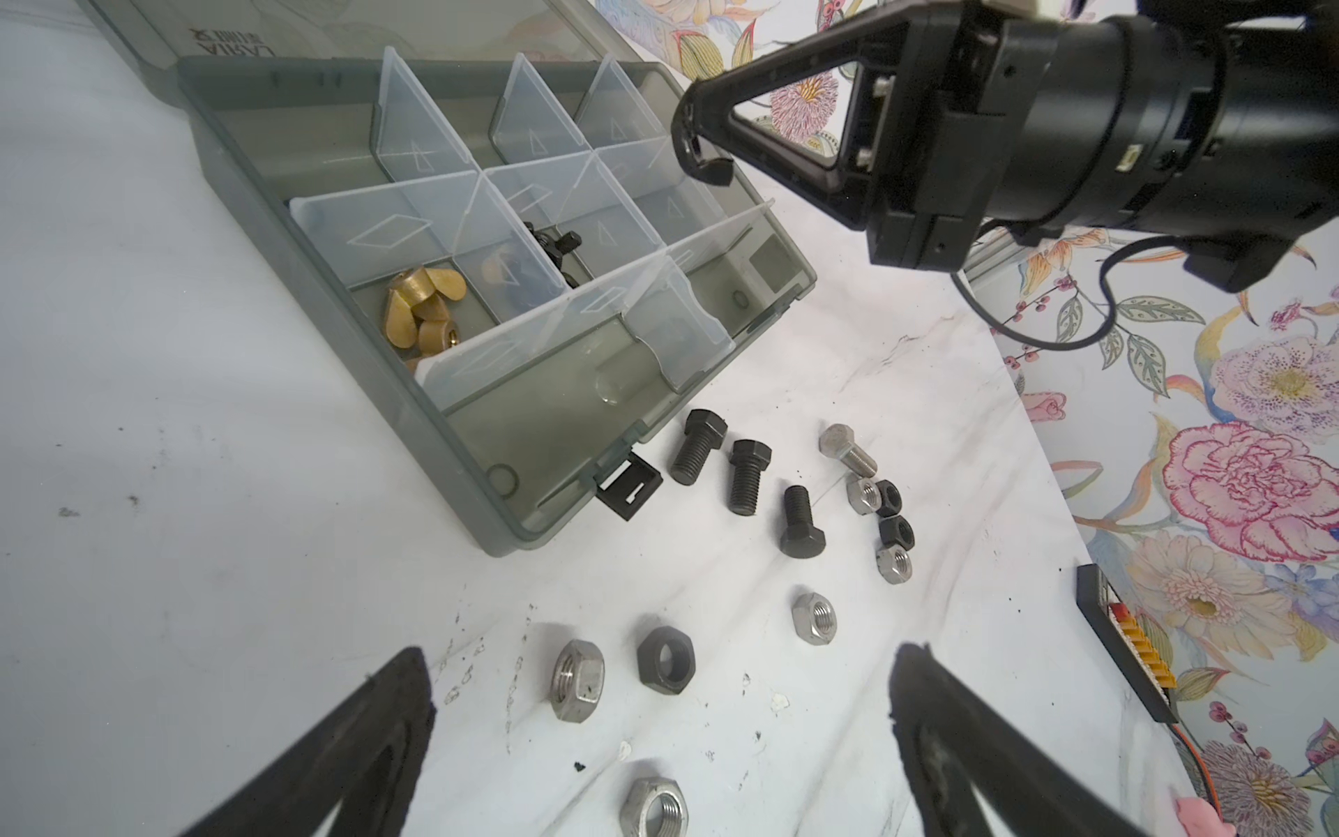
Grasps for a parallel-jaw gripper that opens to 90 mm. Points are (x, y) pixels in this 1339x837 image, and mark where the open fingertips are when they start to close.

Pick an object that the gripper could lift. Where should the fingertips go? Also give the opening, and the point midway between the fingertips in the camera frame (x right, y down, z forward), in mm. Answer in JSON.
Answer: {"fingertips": [[799, 575], [819, 667]], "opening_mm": 48, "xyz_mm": [88, 120, 281]}

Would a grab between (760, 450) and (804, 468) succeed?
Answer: No

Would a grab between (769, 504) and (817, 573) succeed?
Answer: Yes

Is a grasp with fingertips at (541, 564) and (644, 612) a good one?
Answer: No

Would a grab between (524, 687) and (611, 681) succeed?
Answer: Yes

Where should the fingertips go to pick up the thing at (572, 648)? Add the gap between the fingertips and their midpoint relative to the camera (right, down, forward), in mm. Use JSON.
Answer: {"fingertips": [[530, 677], [608, 684]], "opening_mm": 34, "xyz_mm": [-38, 105, 192]}

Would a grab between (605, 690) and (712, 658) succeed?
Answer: Yes

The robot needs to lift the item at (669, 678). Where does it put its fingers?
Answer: [[658, 603], [665, 724]]

